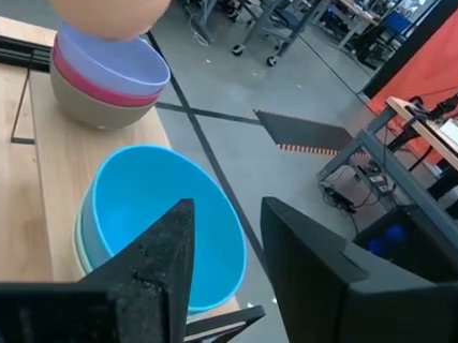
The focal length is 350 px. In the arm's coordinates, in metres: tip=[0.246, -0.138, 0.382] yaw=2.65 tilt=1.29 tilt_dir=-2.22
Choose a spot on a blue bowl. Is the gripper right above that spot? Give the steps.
Blue bowl: at (149, 177)
Going straight down, the gripper lands: below the picture
Error right in the picture ≈ 0.022 m
Error up in the picture ≈ 0.171 m
Picture right, in the arm's axes = (cos(yaw), sin(yaw)) = (cos(2.65), sin(2.65)) = (-0.882, 0.472)
Picture up, in the arm's axes = (-sin(yaw), cos(yaw)) = (-0.472, -0.882)
Move = error right × picture right + error up × picture up = 0.022 × (-0.882, 0.472) + 0.171 × (-0.472, -0.882) = (-0.100, -0.140) m
Goal = tip + move = (0.246, -0.138) + (-0.100, -0.140) = (0.146, -0.278) m
Distance to move = √((-0.100)² + (-0.140)²) = 0.172 m
Lined up (within 0.02 m)? 0.172 ≥ 0.02, so no
